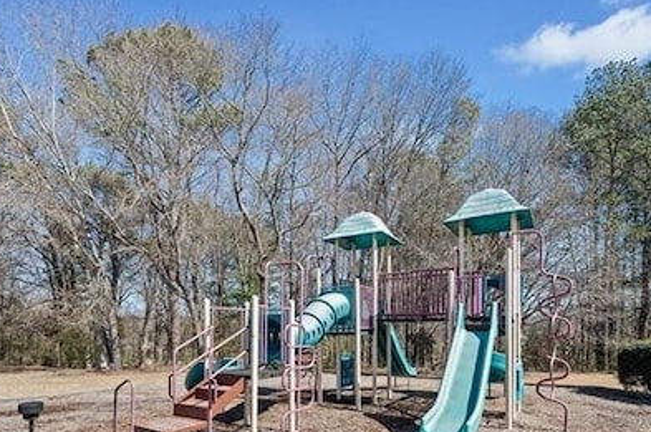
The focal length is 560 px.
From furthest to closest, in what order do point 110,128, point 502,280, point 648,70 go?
point 648,70 > point 110,128 > point 502,280

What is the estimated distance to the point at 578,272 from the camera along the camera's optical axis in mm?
18332

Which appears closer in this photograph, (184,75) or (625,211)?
(184,75)

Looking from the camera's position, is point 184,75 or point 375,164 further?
point 375,164

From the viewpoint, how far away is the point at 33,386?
11.9 meters

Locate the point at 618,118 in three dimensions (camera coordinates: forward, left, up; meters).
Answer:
(18.23, -9.06, 2.99)

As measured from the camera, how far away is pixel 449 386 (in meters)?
6.47

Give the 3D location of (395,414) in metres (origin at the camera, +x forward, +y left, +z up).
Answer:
(7.82, -0.98, -2.83)

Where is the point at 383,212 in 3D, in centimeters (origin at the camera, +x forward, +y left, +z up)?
(1861, -187, 8)

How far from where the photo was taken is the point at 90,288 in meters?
15.7

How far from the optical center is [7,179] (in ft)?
47.5

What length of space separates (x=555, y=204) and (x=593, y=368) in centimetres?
561

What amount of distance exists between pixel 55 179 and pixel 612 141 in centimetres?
1680

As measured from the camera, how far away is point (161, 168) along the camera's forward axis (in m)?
15.7

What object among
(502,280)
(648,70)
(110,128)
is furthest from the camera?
(648,70)

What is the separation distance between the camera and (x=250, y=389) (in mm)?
6495

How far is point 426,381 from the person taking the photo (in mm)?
12439

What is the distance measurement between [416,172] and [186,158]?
24.9 feet

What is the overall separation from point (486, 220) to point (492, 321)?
5.40 feet

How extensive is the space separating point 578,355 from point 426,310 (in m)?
13.1

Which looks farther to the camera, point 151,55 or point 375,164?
point 375,164

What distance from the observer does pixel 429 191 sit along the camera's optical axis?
18.8m

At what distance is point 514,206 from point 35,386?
420 inches
